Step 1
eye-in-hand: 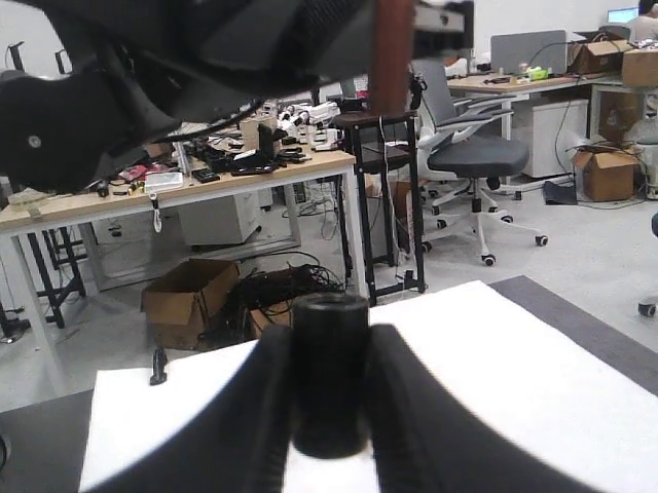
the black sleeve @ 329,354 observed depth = 11 cm
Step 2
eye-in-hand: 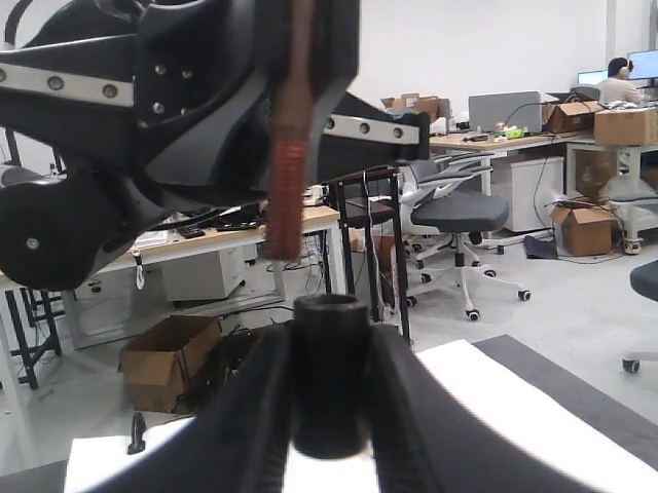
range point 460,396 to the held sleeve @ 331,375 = 64 cm
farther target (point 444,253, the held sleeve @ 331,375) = point 444,253
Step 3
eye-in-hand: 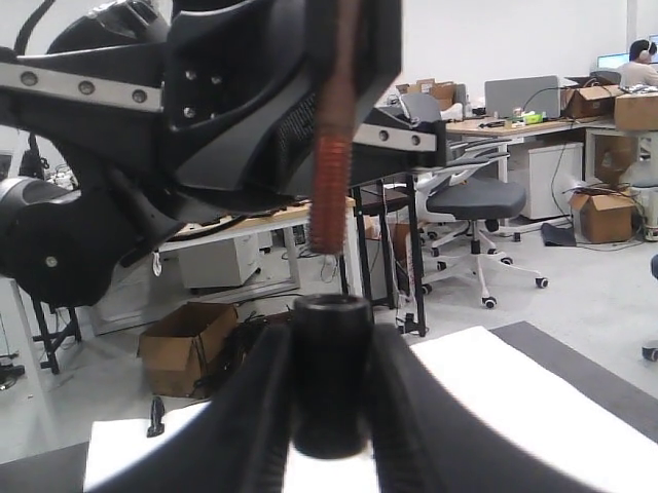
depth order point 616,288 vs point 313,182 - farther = point 616,288
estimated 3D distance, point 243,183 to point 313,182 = 5 cm
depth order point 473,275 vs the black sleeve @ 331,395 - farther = point 473,275
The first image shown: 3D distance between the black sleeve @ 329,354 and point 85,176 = 21 cm
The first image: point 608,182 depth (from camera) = 314 cm
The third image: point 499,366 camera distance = 72 cm
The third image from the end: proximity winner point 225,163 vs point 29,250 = point 225,163
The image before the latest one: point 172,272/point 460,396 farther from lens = point 172,272
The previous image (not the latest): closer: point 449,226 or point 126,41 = point 126,41
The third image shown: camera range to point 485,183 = 299 cm
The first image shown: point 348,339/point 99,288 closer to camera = point 348,339
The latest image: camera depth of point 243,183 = 17 cm
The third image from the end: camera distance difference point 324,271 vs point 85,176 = 221 cm
